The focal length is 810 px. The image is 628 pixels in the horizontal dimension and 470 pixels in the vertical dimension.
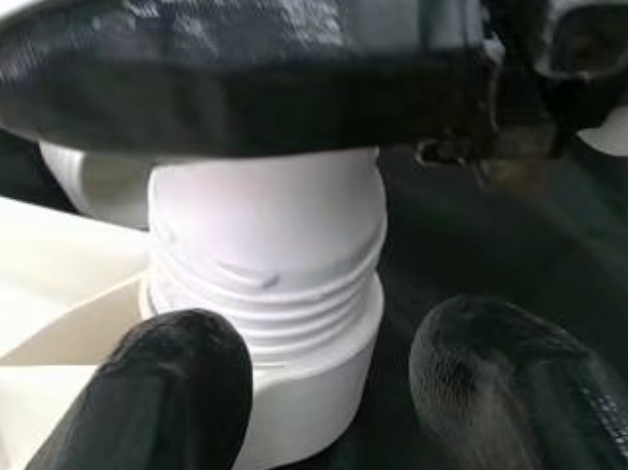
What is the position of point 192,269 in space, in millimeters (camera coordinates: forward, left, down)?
(146, 22, 6)

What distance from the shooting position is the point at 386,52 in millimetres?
91

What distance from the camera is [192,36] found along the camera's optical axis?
0.295ft

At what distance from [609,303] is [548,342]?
0.471 feet

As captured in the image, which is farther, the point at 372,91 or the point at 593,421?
the point at 372,91

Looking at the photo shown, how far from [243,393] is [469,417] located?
3.0cm

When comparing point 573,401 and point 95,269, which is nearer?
point 573,401

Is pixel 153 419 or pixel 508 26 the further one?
pixel 508 26

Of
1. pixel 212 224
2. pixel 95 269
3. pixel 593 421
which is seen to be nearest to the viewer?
pixel 593 421

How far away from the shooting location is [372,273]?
162 millimetres

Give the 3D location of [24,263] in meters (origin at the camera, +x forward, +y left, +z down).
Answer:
(0.197, 0.073, 0.007)

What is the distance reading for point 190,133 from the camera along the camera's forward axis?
9.7 centimetres

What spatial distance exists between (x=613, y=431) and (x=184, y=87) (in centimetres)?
5.8

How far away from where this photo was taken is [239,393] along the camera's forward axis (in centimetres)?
9.8

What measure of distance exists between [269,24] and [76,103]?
2.6 centimetres

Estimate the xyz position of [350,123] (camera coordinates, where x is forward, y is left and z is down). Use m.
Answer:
(0.096, -0.004, -0.013)

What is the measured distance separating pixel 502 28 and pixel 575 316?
0.418 feet

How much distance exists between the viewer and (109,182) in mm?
216

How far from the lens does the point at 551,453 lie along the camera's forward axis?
0.065 metres

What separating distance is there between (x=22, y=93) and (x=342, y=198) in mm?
59

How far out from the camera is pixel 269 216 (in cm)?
13.5

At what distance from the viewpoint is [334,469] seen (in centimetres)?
16.3

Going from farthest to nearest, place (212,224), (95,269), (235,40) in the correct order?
(95,269) → (212,224) → (235,40)
